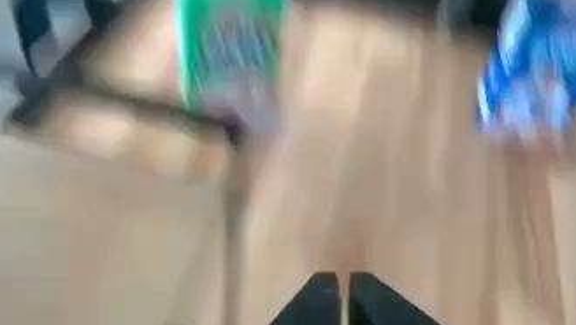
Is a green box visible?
Yes.
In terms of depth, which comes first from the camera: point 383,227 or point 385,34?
Point 383,227.
